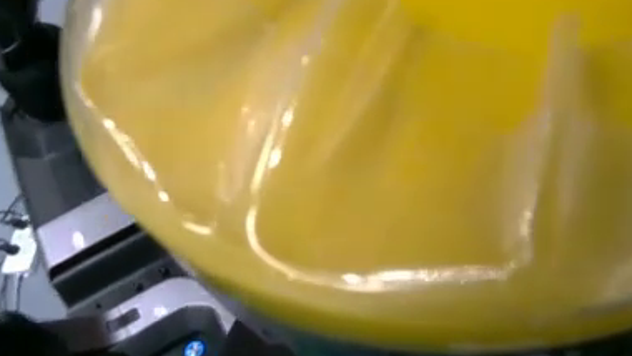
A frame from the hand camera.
- Which one is closer up, the spot at [192, 296] or the spot at [49, 125]?
- The spot at [192, 296].
- The spot at [19, 74] is less than 100 cm from camera, true?
- Yes.
- Less than 30 cm from the camera: is that where the spot at [60, 117] is?
- No.
